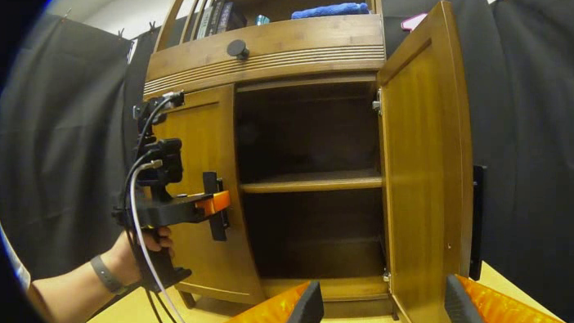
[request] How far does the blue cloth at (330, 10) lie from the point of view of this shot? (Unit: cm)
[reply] Roughly 49.5 cm from the viewpoint.
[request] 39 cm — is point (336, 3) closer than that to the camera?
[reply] no
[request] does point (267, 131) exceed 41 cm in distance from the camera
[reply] yes
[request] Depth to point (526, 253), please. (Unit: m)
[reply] The depth is 0.656 m.
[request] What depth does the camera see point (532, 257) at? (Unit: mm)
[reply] Looks like 621 mm.
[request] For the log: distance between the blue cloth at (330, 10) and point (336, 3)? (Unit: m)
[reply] Around 0.442 m, point to point.
